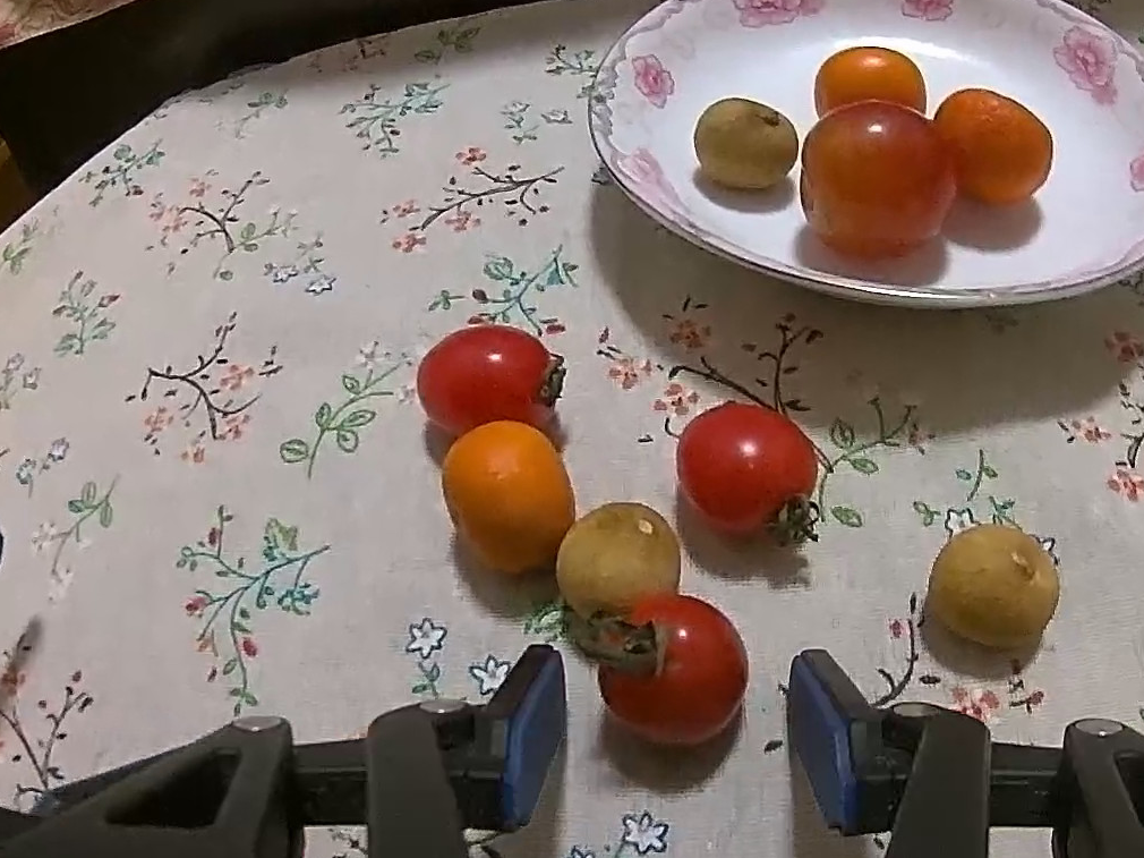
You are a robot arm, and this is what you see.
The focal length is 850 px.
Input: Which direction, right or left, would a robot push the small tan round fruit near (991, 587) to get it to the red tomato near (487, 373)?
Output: left
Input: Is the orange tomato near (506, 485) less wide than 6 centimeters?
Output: yes
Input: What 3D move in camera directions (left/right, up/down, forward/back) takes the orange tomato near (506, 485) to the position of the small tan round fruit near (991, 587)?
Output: 9.6 centimeters right, 2.0 centimeters down, 1.5 centimeters back
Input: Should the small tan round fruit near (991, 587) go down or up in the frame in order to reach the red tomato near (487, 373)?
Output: up
